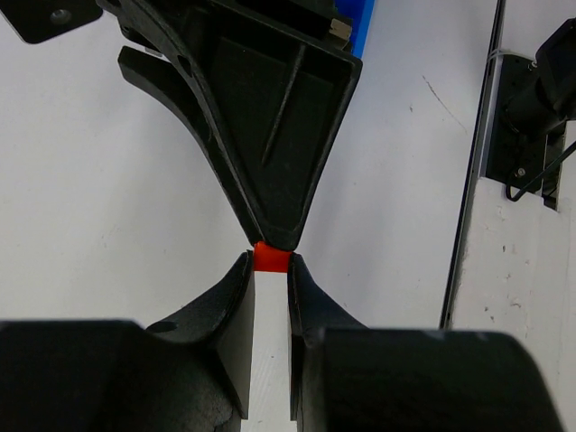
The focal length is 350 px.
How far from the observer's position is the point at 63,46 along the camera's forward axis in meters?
0.45

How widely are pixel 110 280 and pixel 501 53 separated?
0.59 m

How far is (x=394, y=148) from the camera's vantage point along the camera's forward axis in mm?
454

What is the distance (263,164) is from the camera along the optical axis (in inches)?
5.44

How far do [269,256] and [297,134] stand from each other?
0.163 ft

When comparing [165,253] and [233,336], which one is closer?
[233,336]

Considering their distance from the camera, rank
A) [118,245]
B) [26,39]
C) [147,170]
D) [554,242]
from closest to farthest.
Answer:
[26,39] < [118,245] < [147,170] < [554,242]

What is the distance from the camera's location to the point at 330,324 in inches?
3.04

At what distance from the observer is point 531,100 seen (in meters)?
0.43

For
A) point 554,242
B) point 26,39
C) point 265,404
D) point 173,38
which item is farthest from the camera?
point 554,242

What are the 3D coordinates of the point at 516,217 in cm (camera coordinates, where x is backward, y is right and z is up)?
(-44.1, 28.8, -0.2)

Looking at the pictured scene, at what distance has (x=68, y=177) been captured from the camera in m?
0.40

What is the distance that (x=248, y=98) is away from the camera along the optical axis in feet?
0.45

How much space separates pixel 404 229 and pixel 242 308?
36.6 centimetres

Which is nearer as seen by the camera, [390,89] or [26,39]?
[26,39]

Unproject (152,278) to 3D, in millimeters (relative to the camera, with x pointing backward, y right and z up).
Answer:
(-382, -148, -68)

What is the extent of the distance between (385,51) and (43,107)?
447 mm

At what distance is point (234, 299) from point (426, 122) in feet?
1.47

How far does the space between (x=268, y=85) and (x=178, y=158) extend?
0.31 meters

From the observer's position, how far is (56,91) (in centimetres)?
42.8

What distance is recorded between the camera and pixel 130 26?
13.9 centimetres

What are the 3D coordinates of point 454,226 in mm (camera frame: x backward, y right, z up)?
(-434, 205, -13)

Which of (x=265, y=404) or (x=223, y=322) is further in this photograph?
(x=265, y=404)
